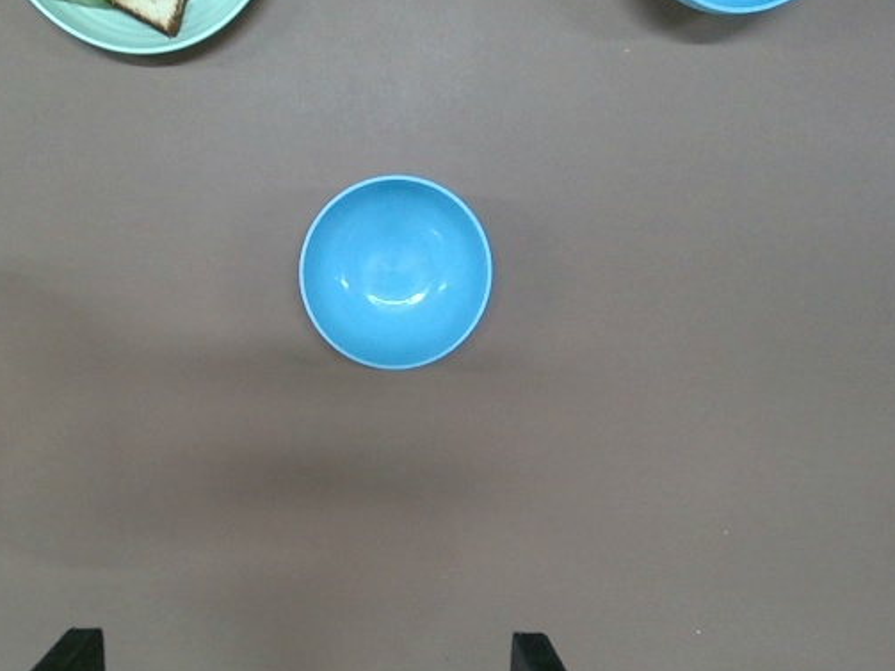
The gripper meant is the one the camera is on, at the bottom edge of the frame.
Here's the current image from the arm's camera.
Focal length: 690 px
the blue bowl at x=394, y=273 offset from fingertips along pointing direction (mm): 373
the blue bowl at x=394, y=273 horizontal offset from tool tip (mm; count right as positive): +40
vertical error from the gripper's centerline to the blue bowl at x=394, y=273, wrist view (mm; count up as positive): +117
